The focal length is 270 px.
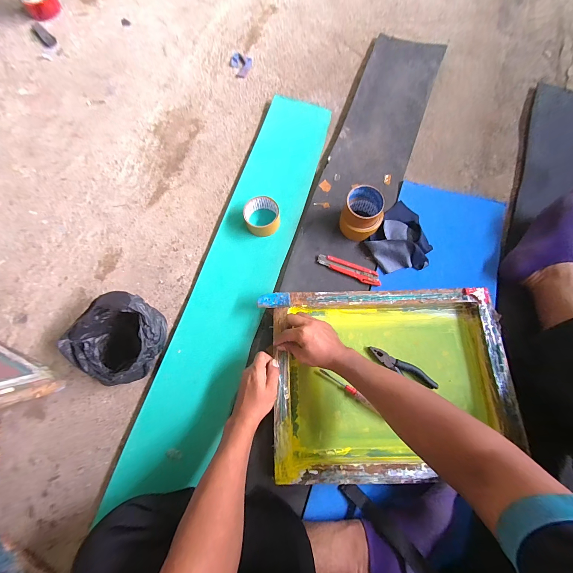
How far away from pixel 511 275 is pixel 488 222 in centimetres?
13.2

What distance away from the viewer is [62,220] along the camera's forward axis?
0.710m

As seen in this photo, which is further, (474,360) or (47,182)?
(47,182)

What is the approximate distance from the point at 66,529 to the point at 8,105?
113.8cm

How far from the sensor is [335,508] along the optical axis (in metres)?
0.491

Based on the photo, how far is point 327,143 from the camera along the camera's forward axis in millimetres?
750

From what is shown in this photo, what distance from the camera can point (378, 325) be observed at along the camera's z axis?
0.595 meters

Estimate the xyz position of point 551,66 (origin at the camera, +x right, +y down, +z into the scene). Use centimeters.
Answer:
(77.4, -63.7, 82.2)

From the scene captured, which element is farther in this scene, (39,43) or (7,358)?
(39,43)

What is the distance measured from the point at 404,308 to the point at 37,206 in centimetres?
96.2

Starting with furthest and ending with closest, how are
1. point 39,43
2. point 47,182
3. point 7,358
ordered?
point 39,43 → point 47,182 → point 7,358

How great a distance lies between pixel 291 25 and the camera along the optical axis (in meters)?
0.908

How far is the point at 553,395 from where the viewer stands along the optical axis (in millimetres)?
489

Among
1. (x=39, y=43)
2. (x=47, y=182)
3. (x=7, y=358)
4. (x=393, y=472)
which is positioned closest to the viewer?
(x=393, y=472)

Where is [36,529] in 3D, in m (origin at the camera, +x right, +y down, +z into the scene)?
(-0.469, 0.457, 0.495)

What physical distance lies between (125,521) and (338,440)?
1.213 ft

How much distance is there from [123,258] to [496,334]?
0.848 meters

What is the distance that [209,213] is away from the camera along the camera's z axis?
0.711 meters

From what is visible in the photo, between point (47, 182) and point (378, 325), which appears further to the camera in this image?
point (47, 182)

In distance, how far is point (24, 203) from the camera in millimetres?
729

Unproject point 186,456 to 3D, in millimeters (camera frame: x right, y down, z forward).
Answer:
(-198, 341, 531)

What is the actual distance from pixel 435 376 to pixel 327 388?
22.3 cm

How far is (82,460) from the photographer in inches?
20.94
